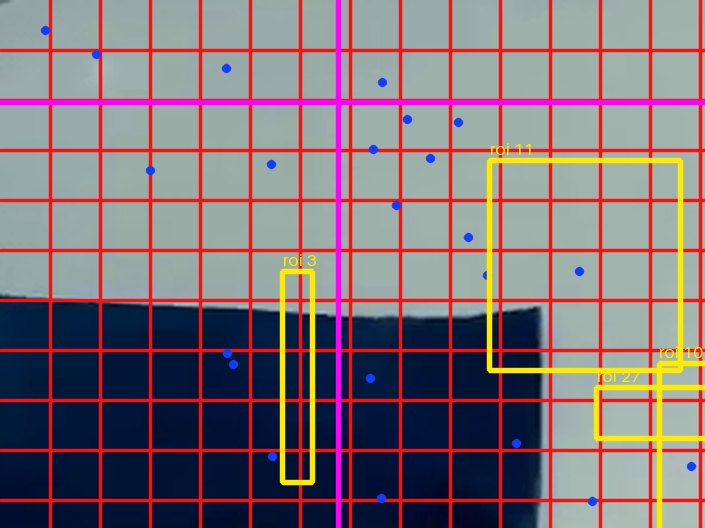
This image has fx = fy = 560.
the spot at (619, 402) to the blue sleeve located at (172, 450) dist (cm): 11.8
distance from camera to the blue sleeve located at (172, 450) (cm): 13.5
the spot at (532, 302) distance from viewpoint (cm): 15.8
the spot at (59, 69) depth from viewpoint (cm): 38.7
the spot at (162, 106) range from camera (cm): 29.0
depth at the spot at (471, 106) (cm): 23.9
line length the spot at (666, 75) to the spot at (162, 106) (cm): 27.0
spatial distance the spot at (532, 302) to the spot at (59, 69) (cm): 40.9
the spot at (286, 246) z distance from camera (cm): 19.3
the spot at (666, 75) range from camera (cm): 24.3
